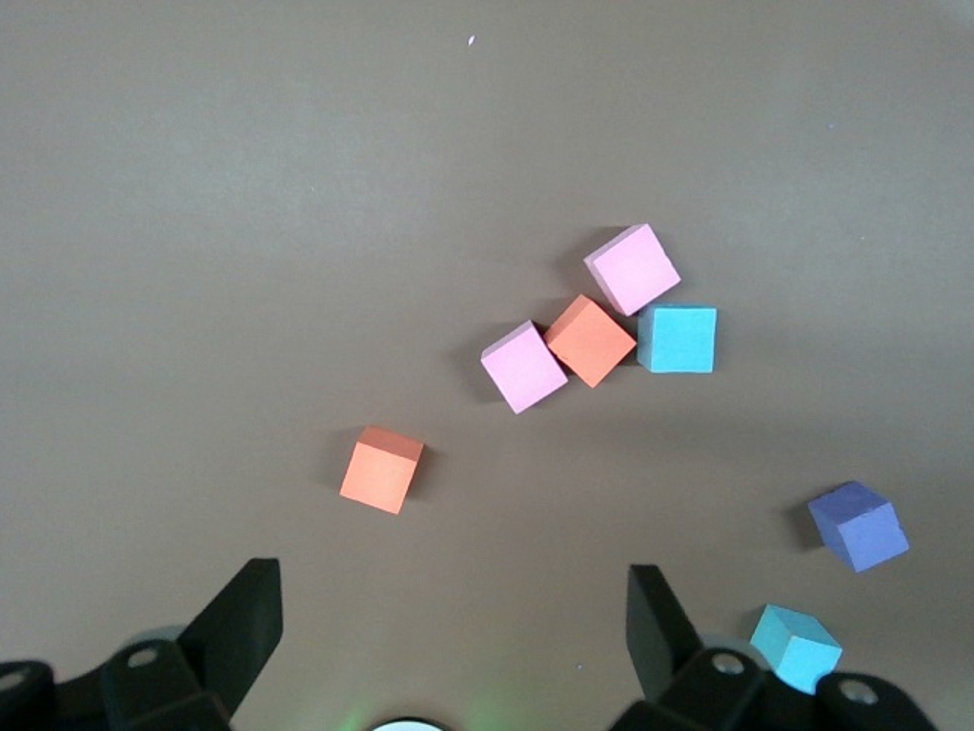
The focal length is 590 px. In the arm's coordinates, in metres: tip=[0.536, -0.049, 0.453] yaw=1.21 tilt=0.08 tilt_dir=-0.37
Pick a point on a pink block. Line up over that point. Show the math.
Pink block: at (630, 267)
Going straight down, the gripper lands at: (481, 365)
Gap right in the image ≈ 0.139 m
Gap up in the image ≈ 0.089 m
Image right, in the arm's axes = (cos(yaw), sin(yaw)) = (cos(1.21), sin(1.21)) = (0.353, 0.936)
Image up, in the arm's axes = (-sin(yaw), cos(yaw)) = (-0.936, 0.353)
Move = gap right × image right + gap up × image up = 0.139 × (0.353, 0.936) + 0.089 × (-0.936, 0.353) = (-0.034, 0.162) m
Target = tip + move = (0.536, -0.049) + (-0.034, 0.162) = (0.502, 0.113) m
Distance to move = √((-0.034)² + 0.162²) = 0.166 m
Lined up before moving (within 0.02 m)? 0.166 ≥ 0.02, so no
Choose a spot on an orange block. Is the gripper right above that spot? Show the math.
Orange block: at (583, 338)
Going straight down, the gripper lands at: (481, 365)
Gap right in the image ≈ 0.096 m
Gap up in the image ≈ 0.023 m
Image right, in the arm's axes = (cos(yaw), sin(yaw)) = (cos(1.21), sin(1.21)) = (0.353, 0.936)
Image up, in the arm's axes = (-sin(yaw), cos(yaw)) = (-0.936, 0.353)
Move = gap right × image right + gap up × image up = 0.096 × (0.353, 0.936) + 0.023 × (-0.936, 0.353) = (0.012, 0.098) m
Target = tip + move = (0.536, -0.049) + (0.012, 0.098) = (0.548, 0.049) m
Distance to move = √(0.012² + 0.098²) = 0.099 m
Lined up (within 0.02 m)? 0.099 ≥ 0.02, so no
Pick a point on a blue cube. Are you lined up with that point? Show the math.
Blue cube: at (677, 334)
Going straight down, the gripper lands at: (481, 365)
Gap right in the image ≈ 0.185 m
Gap up in the image ≈ 0.026 m
Image right, in the arm's axes = (cos(yaw), sin(yaw)) = (cos(1.21), sin(1.21)) = (0.353, 0.936)
Image up, in the arm's axes = (-sin(yaw), cos(yaw)) = (-0.936, 0.353)
Move = gap right × image right + gap up × image up = 0.185 × (0.353, 0.936) + 0.026 × (-0.936, 0.353) = (0.041, 0.182) m
Target = tip + move = (0.536, -0.049) + (0.041, 0.182) = (0.577, 0.133) m
Distance to move = √(0.041² + 0.182²) = 0.187 m
Lined up (within 0.02 m)? 0.187 ≥ 0.02, so no
